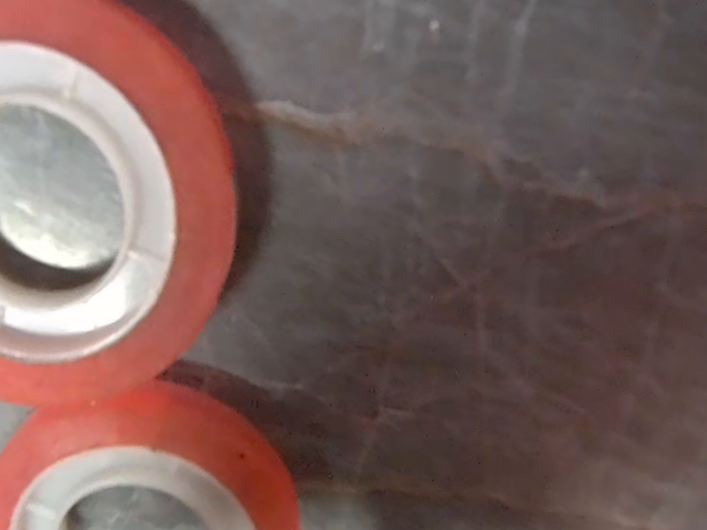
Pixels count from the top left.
Less than 5.1 cm between the lens and the larger roll at (27, 10)? (yes/no) no
How far away does the spot at (190, 339) sit from the point where this was shot? approx. 8.6 cm
depth of the smaller roll at (138, 416) approx. 9.0 cm
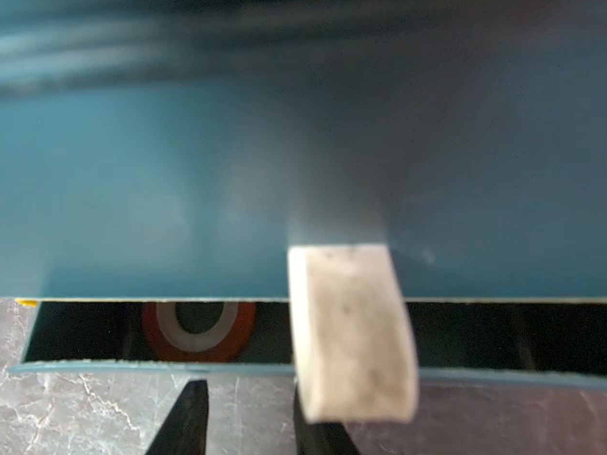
Less than 7 cm between the lens and the spot at (7, 421)? (yes/no) no
How far away does the spot at (83, 423) sit from the point where this was shot? approx. 13.9 cm
depth of the spot at (66, 431) approx. 13.8 cm
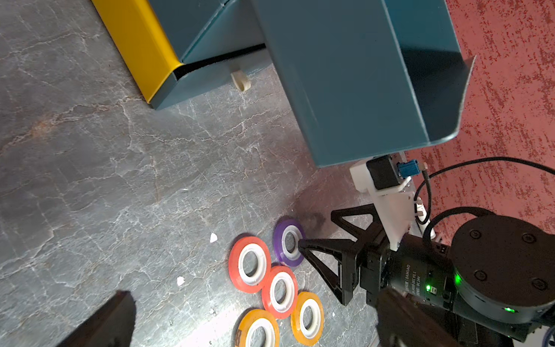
Less than 20 cm between the lens and the purple roll at (279, 248)? (yes/no) no
How far away does the spot at (287, 281) sit from the point where this was shot? approx. 31.3 cm
depth of the spot at (345, 93) approx. 12.1 cm
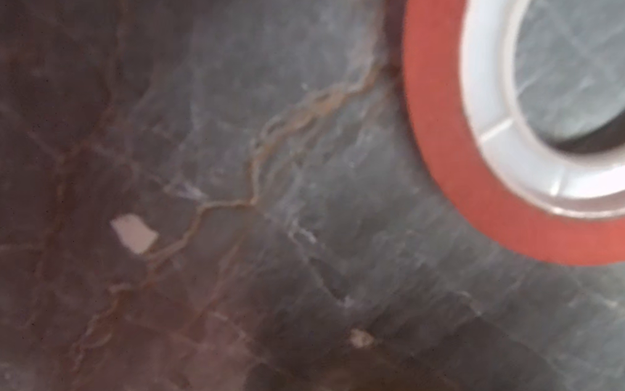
Less than 4 cm between the lens and the spot at (190, 112)? (yes/no) no
How far away does the spot at (81, 78) sit from the point where this was shot? approx. 7.5 cm
depth of the spot at (53, 82) approx. 7.6 cm
